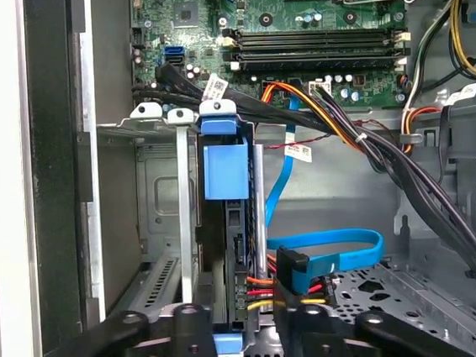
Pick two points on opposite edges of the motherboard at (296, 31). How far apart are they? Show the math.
True span ~ 23.6 cm
Edges: (132, 31), (404, 31)
Span in pixels = 404 - 132 = 272 px
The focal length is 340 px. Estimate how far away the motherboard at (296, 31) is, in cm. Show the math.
Distance from the camera = focal length * true span / span in pixels = 340 * 23.6 / 272 = 29.5 cm
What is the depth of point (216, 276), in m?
0.167
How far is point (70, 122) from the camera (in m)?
0.144
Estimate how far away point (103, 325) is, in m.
0.104
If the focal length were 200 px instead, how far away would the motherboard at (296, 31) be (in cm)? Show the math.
Distance from the camera = focal length * true span / span in pixels = 200 * 23.6 / 272 = 17.4 cm
